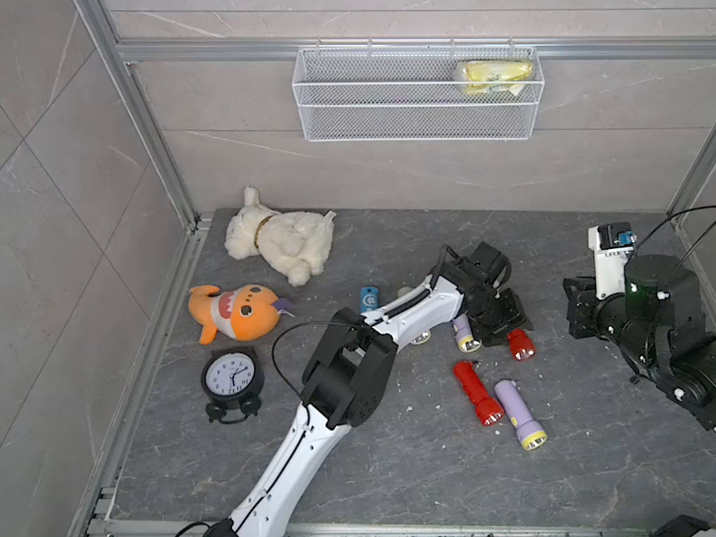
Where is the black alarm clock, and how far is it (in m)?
(232, 377), 0.936 m
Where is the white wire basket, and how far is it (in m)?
(456, 93), 0.910 m
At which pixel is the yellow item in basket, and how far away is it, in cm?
(488, 75), 86.2 cm
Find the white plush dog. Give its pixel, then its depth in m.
(298, 244), 1.041 m
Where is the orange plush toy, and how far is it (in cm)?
(242, 312), 95.3 cm
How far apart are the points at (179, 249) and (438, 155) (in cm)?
66.4
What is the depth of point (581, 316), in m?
0.64
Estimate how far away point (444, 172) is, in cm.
119.1
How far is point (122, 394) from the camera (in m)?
1.00
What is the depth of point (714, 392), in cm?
47.4
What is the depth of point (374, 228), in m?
1.21
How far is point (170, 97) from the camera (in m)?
1.03
